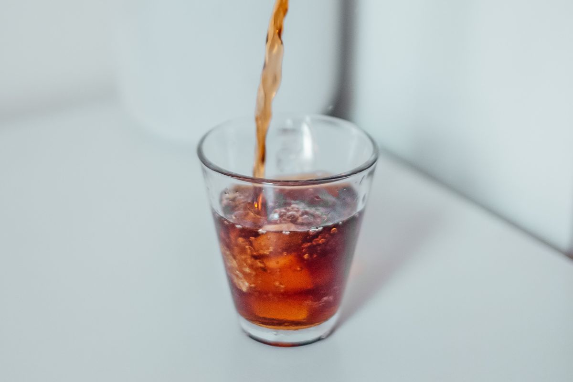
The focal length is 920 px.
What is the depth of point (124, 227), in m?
0.535
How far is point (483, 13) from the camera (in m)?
0.489
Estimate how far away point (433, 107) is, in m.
0.552
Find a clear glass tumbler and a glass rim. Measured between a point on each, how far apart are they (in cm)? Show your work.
Clear glass tumbler: at (288, 220), depth ≈ 40.9 cm
Glass rim: at (290, 181), depth ≈ 39.0 cm
Difference in the image plane ≈ 1.7 cm
Depth difference = 40.9 - 39.0 = 1.9 cm
Total distance = √(difference in the image plane² + depth difference²) = √(1.7² + 1.9²) = 2.5 cm
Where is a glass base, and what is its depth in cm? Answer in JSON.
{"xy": [288, 334], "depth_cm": 43.1}
